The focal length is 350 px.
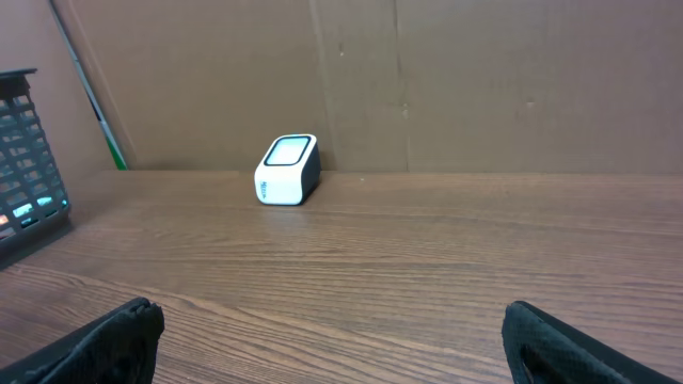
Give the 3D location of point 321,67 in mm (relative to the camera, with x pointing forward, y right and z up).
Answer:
(625, -30, 222)

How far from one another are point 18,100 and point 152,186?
0.297 m

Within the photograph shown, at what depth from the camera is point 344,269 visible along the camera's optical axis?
41.3 centimetres

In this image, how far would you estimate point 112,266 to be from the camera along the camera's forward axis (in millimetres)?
502

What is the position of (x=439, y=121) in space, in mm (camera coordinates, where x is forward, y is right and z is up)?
(584, 170, 117)

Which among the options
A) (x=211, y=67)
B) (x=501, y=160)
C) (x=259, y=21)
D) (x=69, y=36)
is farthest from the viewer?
(x=69, y=36)

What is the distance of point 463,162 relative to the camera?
600mm

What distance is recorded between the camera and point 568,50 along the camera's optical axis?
1.552 feet

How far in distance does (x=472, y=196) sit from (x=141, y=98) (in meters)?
0.795

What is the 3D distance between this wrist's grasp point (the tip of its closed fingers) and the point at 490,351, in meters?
0.248

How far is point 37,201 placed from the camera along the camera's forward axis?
0.584m

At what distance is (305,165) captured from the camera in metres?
0.584

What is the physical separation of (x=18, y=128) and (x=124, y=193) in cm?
26.1

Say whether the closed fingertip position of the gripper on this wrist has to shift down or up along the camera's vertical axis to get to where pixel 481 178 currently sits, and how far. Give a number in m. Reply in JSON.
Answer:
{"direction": "up", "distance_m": 0.054}

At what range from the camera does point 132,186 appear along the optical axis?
82.2 cm

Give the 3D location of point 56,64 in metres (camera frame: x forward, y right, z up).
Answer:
(0.872, -0.719, 0.321)

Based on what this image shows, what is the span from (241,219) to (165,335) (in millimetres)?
240

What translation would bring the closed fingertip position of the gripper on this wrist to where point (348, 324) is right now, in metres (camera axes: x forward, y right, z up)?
(0.240, 0.010, -0.095)

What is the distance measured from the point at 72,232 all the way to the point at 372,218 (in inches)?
22.09

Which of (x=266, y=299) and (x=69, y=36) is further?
(x=69, y=36)

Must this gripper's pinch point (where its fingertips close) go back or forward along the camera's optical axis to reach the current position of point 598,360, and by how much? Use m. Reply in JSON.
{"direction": "back", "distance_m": 0.029}

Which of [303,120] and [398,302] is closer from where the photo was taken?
[398,302]

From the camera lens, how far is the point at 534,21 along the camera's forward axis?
0.474m

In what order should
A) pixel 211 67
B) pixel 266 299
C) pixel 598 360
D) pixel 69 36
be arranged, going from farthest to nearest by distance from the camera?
pixel 69 36
pixel 211 67
pixel 266 299
pixel 598 360

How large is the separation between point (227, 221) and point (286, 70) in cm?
30.2

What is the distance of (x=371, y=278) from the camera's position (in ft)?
1.279

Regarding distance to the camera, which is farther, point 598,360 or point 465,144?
point 465,144
